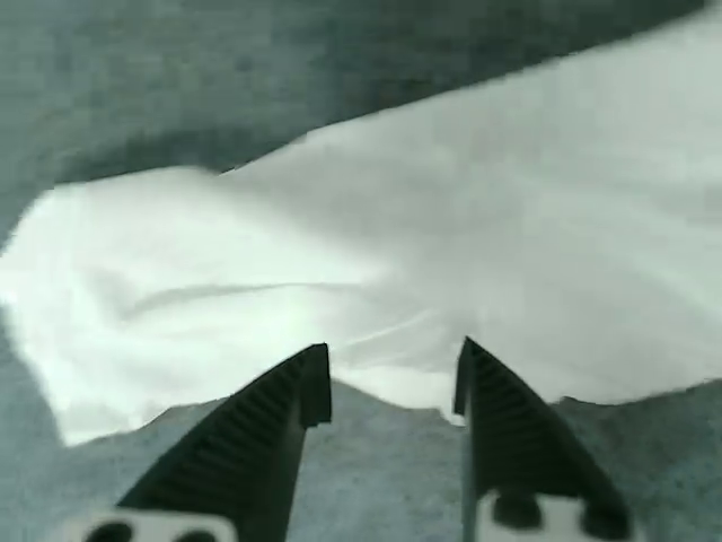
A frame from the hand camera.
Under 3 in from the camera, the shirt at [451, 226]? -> No
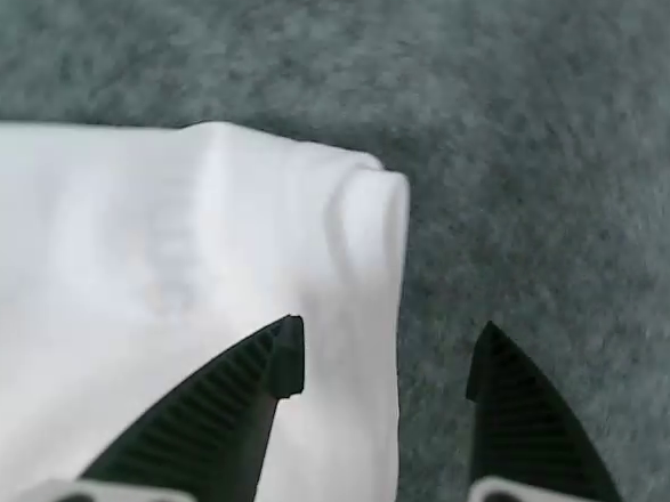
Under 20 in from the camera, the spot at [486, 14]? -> Yes
